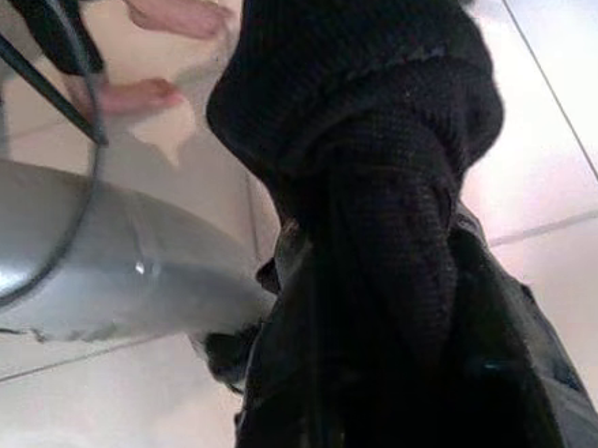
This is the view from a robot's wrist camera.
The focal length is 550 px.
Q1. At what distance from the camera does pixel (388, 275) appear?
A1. ~6.2 centimeters

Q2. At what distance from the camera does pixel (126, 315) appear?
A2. ~33.1 centimeters

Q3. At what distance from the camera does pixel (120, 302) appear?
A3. ~31.9 centimeters

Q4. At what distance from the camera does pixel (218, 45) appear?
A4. ~122.0 centimeters

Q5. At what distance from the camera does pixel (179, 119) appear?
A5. ~114.9 centimeters

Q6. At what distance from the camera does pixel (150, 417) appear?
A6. ~86.0 centimeters

